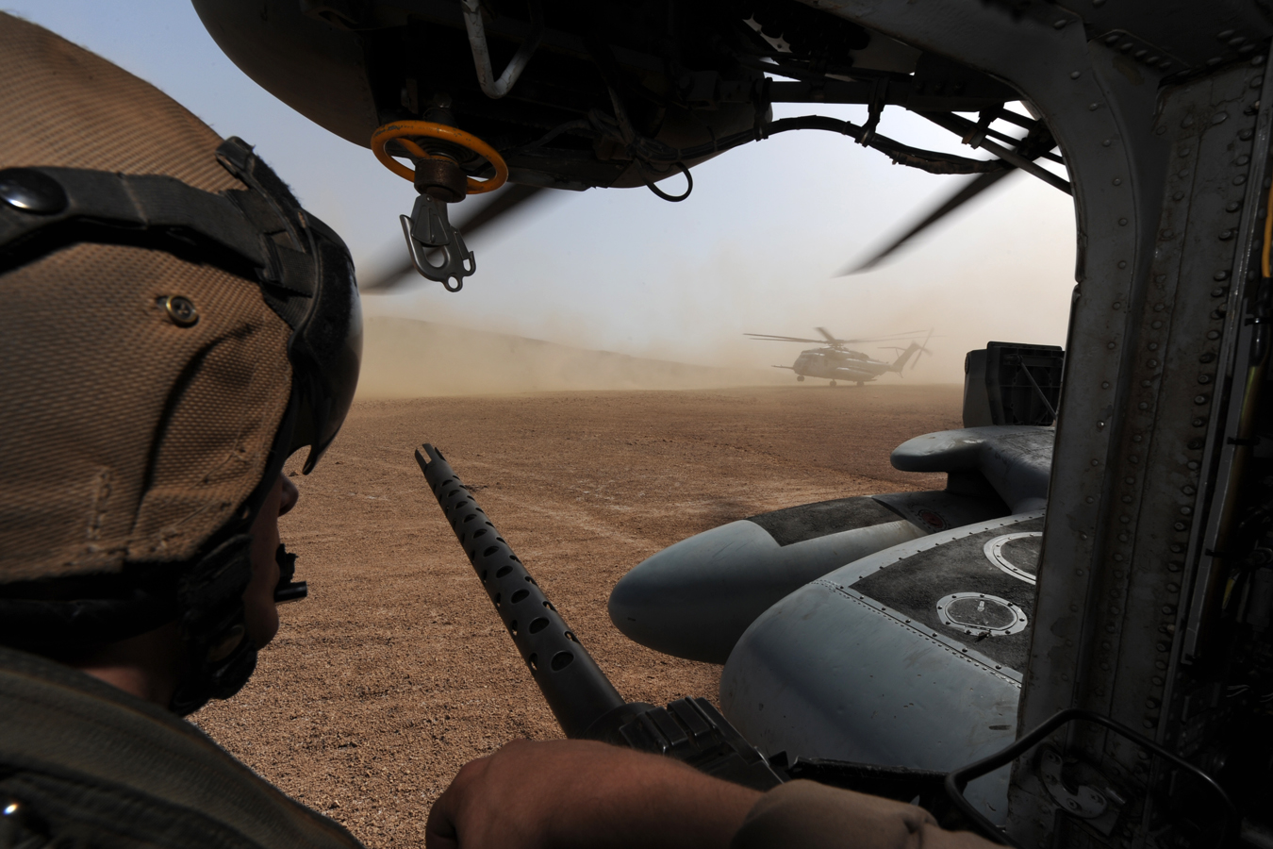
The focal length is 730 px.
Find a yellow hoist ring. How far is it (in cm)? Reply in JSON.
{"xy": [437, 134], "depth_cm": 140.3}
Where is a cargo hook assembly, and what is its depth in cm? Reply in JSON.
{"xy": [437, 191], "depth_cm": 144.5}
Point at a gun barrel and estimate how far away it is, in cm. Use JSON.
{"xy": [527, 612], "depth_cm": 111.7}
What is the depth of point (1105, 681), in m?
0.926
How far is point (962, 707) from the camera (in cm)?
122.9
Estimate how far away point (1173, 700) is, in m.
0.879
